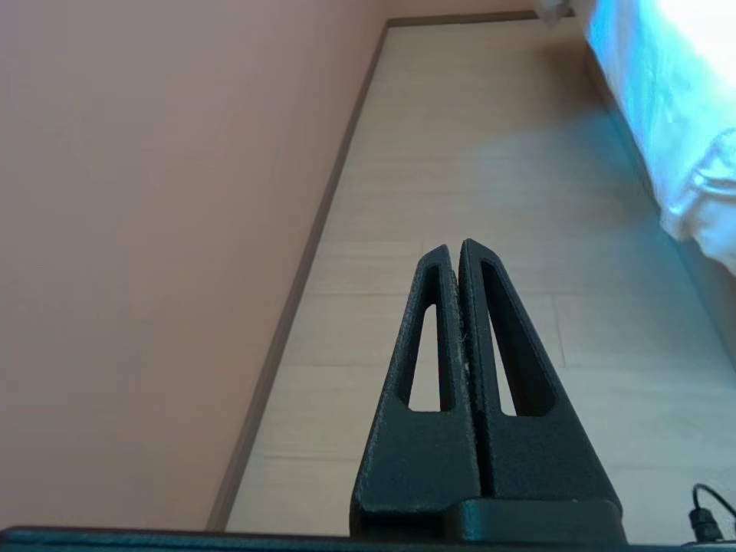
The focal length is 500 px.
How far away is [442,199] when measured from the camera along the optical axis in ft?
4.47

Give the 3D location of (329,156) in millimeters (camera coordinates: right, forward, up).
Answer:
(-106, 1426, 336)

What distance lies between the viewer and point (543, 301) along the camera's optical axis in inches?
41.11

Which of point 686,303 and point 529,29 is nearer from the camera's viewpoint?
point 686,303

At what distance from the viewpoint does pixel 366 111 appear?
1.81 m

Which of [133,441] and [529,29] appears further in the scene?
[529,29]

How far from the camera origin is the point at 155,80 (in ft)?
2.16

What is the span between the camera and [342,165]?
1546mm

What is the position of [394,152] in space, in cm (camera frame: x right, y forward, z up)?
(8.6, 157.9, 39.1)

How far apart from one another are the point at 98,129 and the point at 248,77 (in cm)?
42.2

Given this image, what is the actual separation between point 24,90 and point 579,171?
1284 mm

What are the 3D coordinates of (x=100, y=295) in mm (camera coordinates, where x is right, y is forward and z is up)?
(-285, 557, -21)

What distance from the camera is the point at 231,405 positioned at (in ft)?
2.77

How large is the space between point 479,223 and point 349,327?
453 millimetres

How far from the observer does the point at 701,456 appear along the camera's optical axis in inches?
29.79

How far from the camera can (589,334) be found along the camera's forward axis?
0.97m

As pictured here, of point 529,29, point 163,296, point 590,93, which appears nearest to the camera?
point 163,296

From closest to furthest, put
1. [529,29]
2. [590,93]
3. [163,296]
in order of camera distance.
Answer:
1. [163,296]
2. [590,93]
3. [529,29]

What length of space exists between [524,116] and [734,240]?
115.7 centimetres

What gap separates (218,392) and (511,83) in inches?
62.14

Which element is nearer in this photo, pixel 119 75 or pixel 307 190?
pixel 119 75

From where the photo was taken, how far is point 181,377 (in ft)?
2.32

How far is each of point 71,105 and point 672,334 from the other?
1.03 meters
